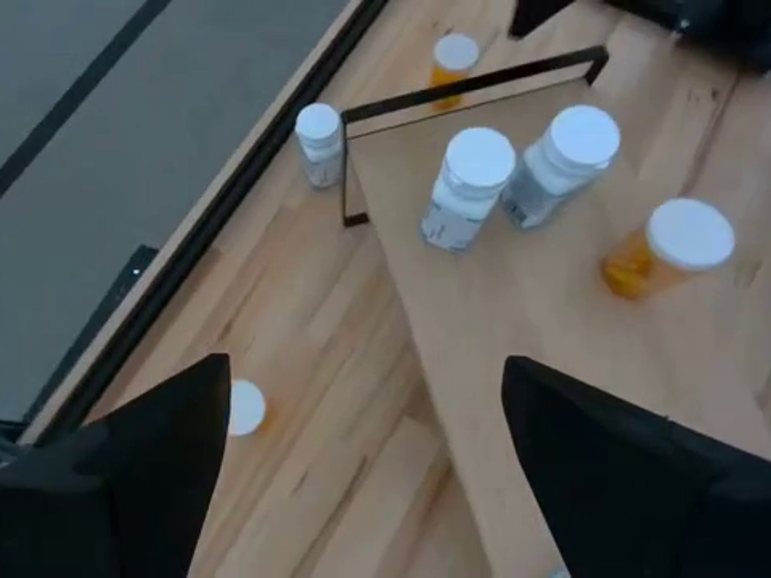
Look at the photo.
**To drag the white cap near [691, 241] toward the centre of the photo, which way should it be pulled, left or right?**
Left

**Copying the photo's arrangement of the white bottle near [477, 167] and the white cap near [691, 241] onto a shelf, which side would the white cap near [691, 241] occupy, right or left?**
Right

